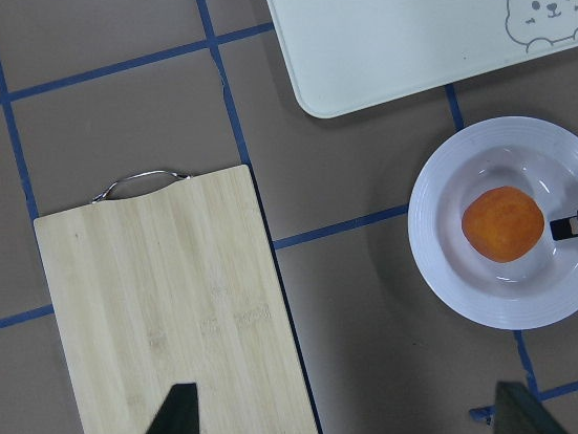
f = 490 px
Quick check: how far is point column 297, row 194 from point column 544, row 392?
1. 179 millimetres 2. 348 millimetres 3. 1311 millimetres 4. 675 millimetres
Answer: 2.
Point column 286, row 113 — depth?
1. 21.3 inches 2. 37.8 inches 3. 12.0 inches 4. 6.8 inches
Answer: 1.
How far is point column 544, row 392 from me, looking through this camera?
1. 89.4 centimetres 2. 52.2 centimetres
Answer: 2.
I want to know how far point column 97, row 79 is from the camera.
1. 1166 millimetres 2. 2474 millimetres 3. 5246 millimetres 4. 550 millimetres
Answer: 4.
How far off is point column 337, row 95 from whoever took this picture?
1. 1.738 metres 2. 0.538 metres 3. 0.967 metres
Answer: 2.
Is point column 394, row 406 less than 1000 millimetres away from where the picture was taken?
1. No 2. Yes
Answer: 2.
